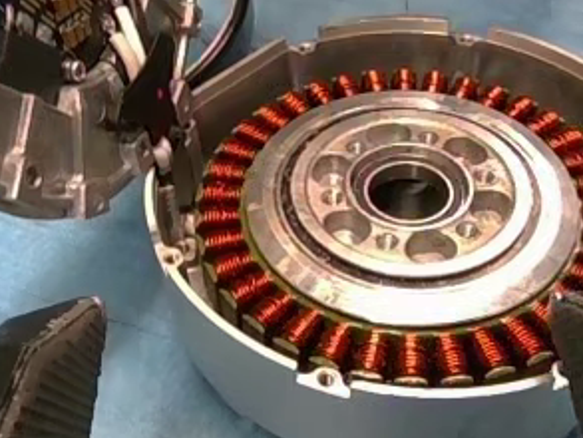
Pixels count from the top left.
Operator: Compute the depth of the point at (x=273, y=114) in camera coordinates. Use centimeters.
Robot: ~16.2 cm
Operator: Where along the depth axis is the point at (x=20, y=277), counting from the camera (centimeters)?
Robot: ~16.6 cm
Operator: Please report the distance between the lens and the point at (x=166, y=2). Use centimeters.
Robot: ~14.4 cm
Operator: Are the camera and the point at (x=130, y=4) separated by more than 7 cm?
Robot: Yes
